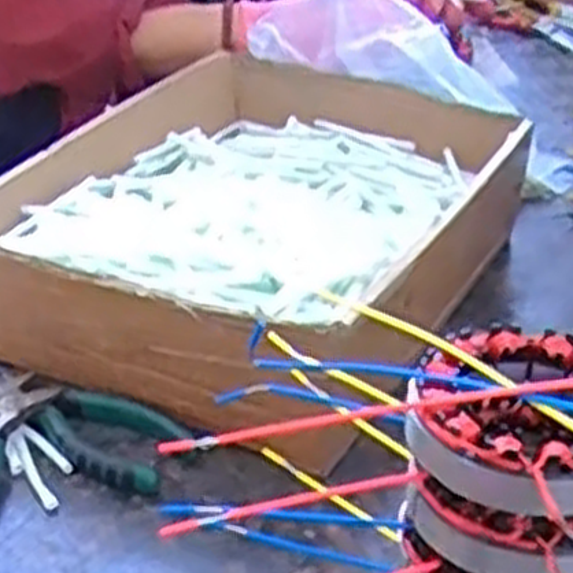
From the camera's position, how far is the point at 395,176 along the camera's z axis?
76.2cm

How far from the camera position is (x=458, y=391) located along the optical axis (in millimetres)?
394

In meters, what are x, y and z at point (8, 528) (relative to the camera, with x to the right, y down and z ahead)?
(-0.133, 0.116, 0.516)

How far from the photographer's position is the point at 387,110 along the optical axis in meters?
0.81

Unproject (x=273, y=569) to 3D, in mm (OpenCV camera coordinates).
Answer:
(-6, 130, 495)

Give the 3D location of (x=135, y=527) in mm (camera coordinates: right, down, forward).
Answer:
(-73, 116, 519)

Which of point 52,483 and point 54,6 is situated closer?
point 52,483

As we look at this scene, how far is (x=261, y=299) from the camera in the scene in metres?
0.56

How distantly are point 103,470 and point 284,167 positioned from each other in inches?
11.75

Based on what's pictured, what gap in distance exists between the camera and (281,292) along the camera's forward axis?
573mm

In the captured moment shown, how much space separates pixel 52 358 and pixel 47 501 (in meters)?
0.10

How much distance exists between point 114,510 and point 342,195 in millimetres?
290

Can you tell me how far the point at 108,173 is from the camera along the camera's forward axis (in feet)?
2.28

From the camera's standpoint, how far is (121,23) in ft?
3.08

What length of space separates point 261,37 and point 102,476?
1.283 feet

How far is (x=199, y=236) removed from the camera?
60.7 centimetres

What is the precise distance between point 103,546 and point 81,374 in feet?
0.39

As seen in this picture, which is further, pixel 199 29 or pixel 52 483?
pixel 199 29

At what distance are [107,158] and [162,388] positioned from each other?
0.19 meters

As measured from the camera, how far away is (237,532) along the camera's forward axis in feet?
1.65
